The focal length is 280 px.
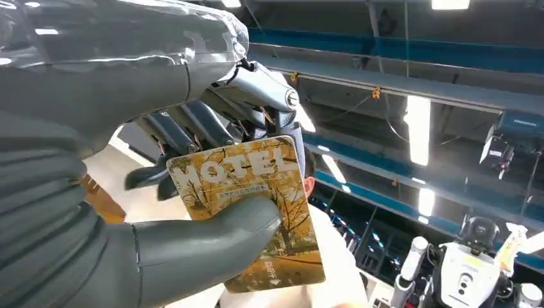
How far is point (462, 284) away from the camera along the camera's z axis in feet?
5.135

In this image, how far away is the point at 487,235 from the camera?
1714mm

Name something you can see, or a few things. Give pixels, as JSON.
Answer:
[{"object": "yellow card", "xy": [253, 174]}]

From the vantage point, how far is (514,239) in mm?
1557

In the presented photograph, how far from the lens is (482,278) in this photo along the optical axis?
1544 mm

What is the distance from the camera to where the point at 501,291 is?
1.544m

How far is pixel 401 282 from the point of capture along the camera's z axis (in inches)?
68.80

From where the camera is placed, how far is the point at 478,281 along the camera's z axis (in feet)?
5.071
